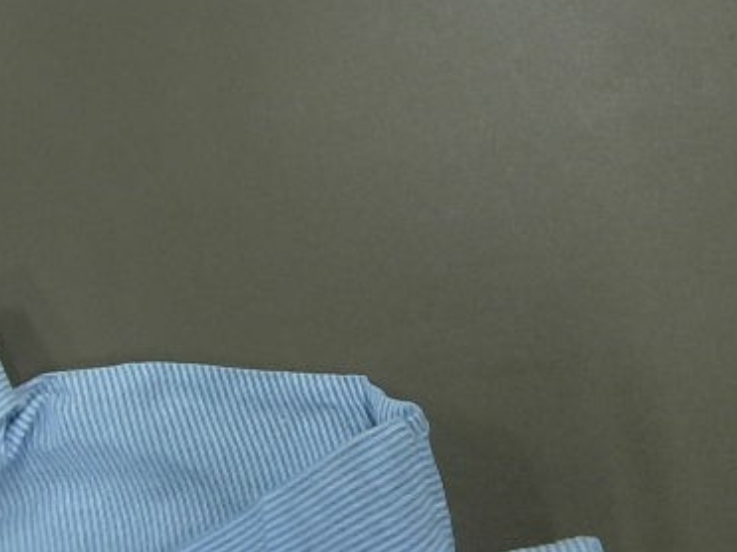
Question: the camera and the spot at (245, 290) more than 30 inches apart?
Answer: No.

Question: Say how far the spot at (58, 96) is from the spot at (406, 201). Report lengths in inches. Leave out the unit.
Answer: 5.5

Question: Can you tell how far the spot at (372, 50) is from the camera (inches)? Leave out the unit.
Answer: 13.2

Question: Which has the lower depth value, the spot at (58, 96) or the spot at (342, 505)?
Answer: spot at (342, 505)

Question: In three-dimensional space, how far apart are the spot at (342, 505) and the spot at (257, 70) (inches)? Leave out the unit.
Answer: 6.3

